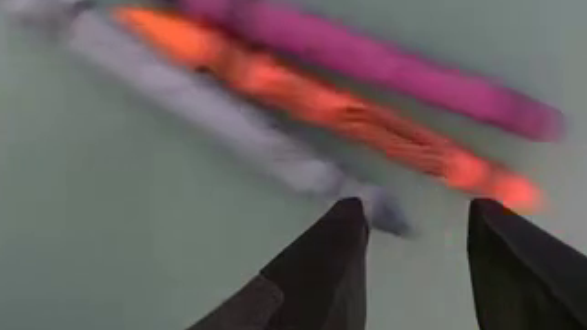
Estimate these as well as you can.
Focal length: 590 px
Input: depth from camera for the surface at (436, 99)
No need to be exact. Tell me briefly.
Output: In this image, the depth of the surface at (436, 99) is roughly 14cm.
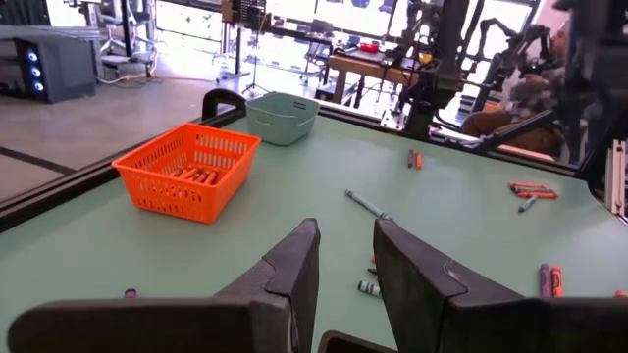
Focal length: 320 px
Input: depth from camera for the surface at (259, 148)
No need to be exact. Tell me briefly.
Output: In this image, the depth of the surface at (259, 148) is roughly 55cm.
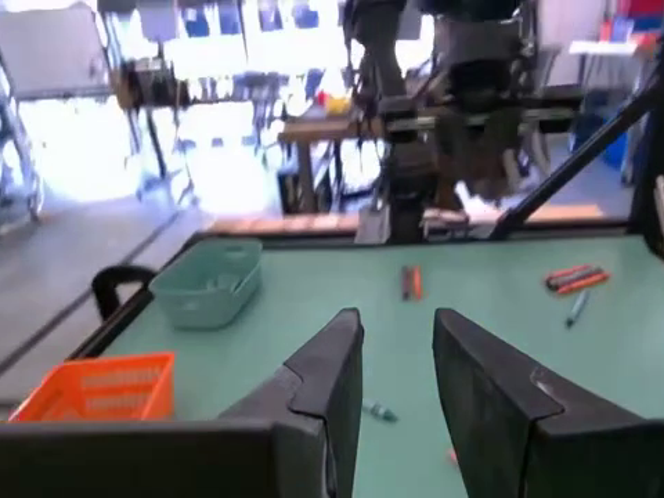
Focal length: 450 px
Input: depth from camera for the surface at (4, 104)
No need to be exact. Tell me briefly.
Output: In this image, the depth of the surface at (4, 104) is roughly 365cm.
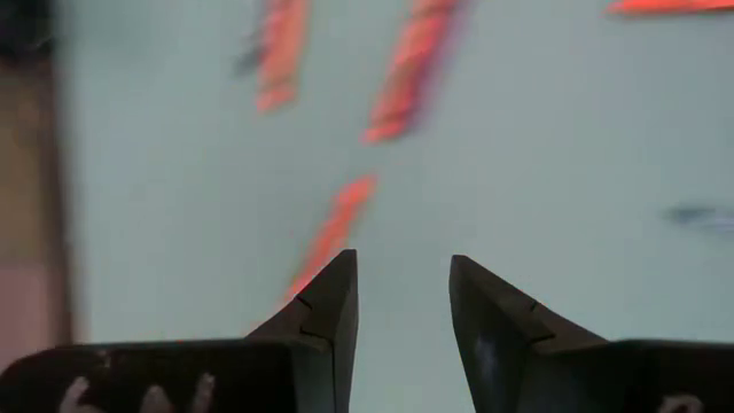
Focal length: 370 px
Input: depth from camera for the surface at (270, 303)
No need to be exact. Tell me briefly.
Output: In this image, the depth of the surface at (270, 303) is roughly 20cm.
